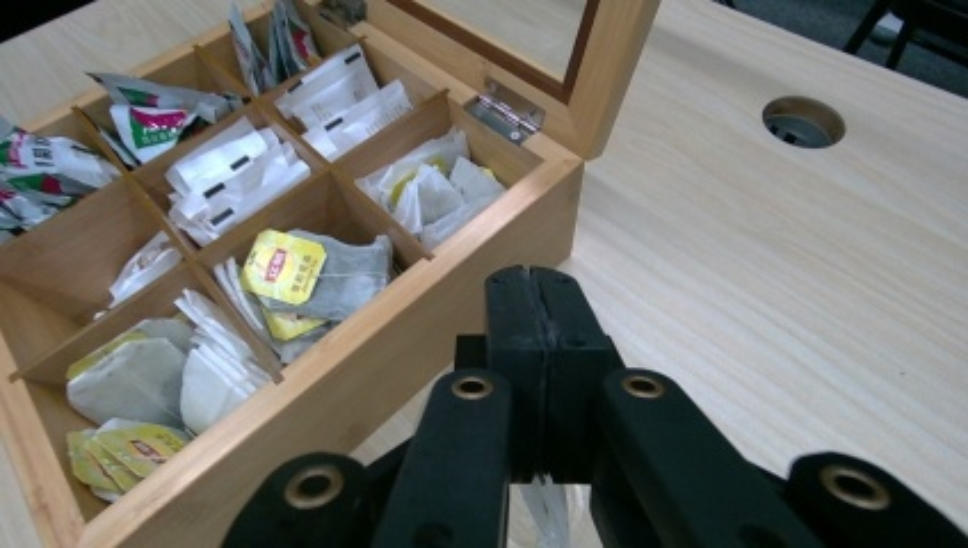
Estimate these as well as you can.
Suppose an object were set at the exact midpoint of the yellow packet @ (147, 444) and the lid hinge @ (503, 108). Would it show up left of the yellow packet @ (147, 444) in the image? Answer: no
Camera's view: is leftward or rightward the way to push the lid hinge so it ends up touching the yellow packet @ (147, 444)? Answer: leftward
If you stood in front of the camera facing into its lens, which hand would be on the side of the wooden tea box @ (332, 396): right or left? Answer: right
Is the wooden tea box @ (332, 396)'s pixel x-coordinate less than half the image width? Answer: yes
